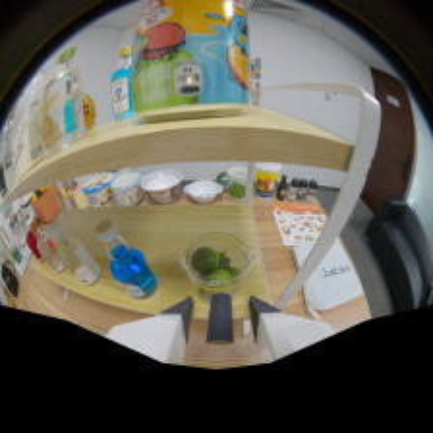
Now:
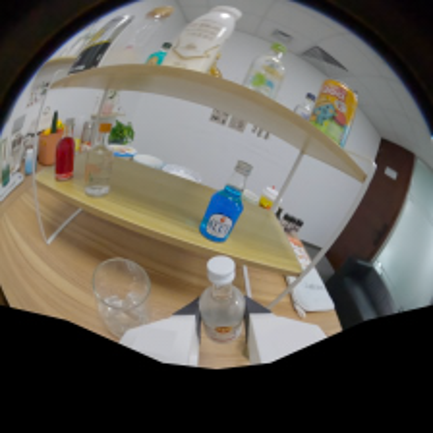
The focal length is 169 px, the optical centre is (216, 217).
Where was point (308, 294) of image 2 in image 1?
[326, 286]
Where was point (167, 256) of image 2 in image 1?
hidden
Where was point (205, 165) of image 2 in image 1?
hidden
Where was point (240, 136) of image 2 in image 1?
hidden
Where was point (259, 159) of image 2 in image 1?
hidden
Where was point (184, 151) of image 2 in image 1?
hidden
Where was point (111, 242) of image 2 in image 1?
hidden
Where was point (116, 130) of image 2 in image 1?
hidden
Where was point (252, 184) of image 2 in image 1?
hidden
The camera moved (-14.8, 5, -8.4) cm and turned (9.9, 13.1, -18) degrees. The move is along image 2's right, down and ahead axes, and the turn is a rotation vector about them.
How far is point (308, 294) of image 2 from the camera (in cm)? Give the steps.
Same point in image 1: (326, 286)
Lens distortion: too large to triangulate
Estimated depth ~ 38.9 cm
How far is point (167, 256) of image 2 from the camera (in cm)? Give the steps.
Same point in image 1: hidden, so can't triangulate
Estimated depth ~ 36.3 cm
